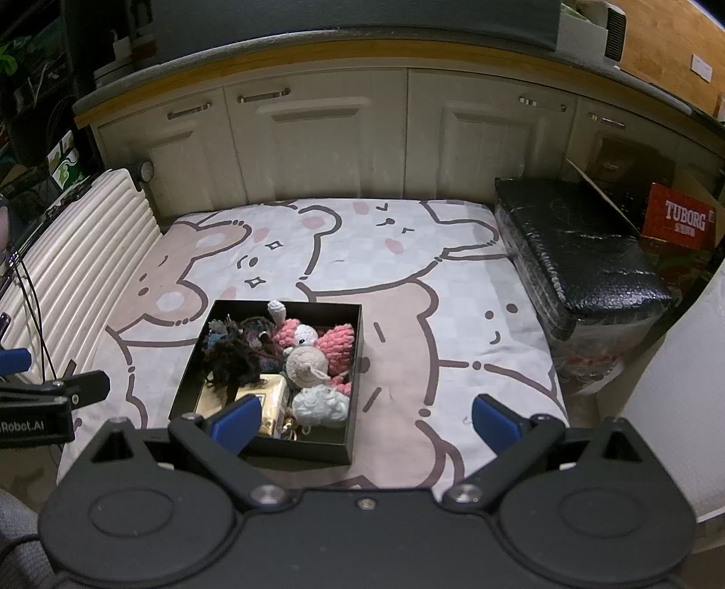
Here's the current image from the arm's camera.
Q: Any black open box in view? (Y/N)
A: Y.
Q: Find a cartoon-print mat and give the pixel.
A: (453, 281)
Q: Between the spot at (611, 267) and the spot at (228, 154), how far is it? Measure in cm. Reply in plain English.
A: The real-world distance between the spot at (228, 154) and the spot at (611, 267) is approximately 75.8 centimeters.
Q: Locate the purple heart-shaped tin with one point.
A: I can't find the purple heart-shaped tin in this picture.
